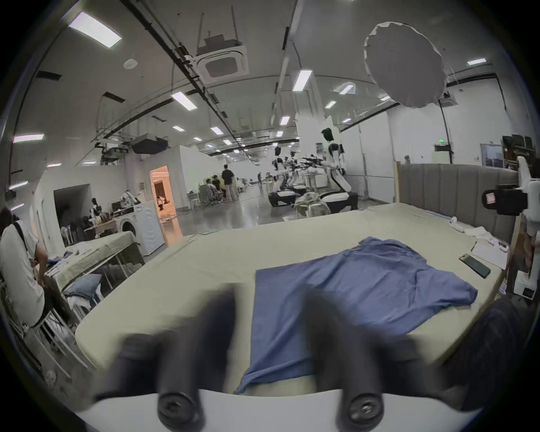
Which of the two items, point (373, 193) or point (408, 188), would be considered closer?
point (408, 188)

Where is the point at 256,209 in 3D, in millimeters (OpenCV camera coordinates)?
(-397, -195, 4549)

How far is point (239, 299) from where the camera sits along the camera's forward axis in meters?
0.46

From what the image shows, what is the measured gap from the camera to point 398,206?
1082 millimetres

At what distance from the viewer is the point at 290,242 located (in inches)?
32.76

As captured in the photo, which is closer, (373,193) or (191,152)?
(373,193)

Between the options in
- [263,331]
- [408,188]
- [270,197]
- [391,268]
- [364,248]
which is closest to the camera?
[263,331]

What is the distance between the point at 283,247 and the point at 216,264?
342mm

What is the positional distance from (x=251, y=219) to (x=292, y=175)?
8.634ft

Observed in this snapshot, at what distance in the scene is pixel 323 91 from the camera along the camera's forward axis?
239.01 inches

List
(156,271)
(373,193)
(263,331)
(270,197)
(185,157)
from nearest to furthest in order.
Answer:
(263,331), (156,271), (373,193), (270,197), (185,157)

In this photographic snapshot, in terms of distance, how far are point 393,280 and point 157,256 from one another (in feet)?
4.11

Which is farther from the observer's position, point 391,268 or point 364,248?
point 364,248

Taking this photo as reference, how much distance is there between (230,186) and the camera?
284.66 inches

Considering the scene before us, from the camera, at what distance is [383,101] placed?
19.283 feet

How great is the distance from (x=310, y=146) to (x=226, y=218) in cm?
442.3

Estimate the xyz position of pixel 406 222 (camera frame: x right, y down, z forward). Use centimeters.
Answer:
(84.1, 3.8, 75.0)

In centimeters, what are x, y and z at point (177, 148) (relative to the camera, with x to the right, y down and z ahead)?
(-438.0, -319.2, 626.5)

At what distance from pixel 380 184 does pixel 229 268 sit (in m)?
3.40

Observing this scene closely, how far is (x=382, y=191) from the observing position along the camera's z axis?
2783mm

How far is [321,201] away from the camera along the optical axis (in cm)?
180.2

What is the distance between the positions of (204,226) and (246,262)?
10.719 ft

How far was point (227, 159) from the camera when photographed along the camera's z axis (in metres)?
7.97
